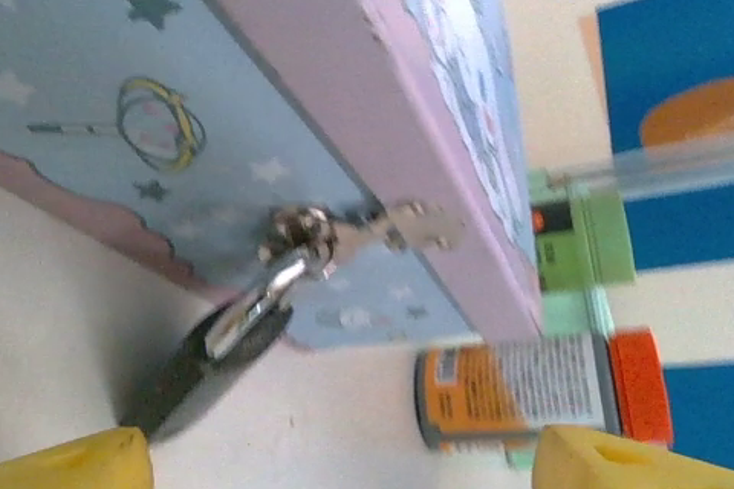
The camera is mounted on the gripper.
Q1. Does the gripper undershoot the small dark boxy padlock near <196, 370> with its fingertips when it advances 3.4 centimeters in its pointing direction?
A1. No.

Q2. From the small dark boxy padlock near <196, 370>, in which camera directions and by how much does the pale blue tin near <26, 23> lie? Left/right, up/down, forward/back please. Measure in centimetres.
A2. left: 1.2, up: 5.0, back: 3.7

